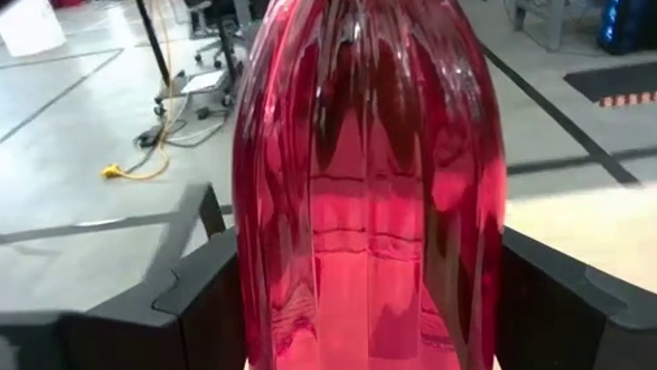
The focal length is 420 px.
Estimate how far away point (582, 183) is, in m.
1.727
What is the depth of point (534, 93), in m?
2.434
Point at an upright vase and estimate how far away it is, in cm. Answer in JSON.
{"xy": [363, 170], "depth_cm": 7.6}
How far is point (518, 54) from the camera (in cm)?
294.5
